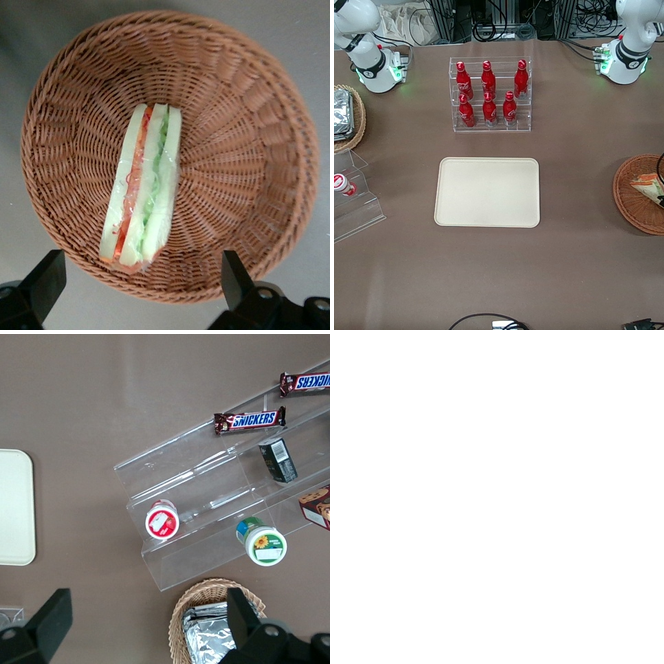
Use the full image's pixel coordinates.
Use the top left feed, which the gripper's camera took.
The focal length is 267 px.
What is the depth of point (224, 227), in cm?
30.4
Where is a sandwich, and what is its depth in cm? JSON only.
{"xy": [144, 185], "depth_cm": 23.0}
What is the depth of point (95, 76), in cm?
27.4
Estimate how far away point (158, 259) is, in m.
0.323
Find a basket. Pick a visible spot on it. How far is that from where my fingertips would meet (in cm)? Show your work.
Where the fingertips would meet: pixel (145, 254), depth ≈ 16.3 cm
Basket: pixel (256, 110), depth ≈ 25.2 cm
Ahead = object depth - fingertip depth = 25.2 - 16.3 = 8.9 cm
Right of the fingertips ≈ 9.9 cm
Down from the fingertips ≈ -10.8 cm
Distance = √(ahead² + right² + down²) = √(8.9² + 9.9² + (-10.8)²) = 17.1 cm
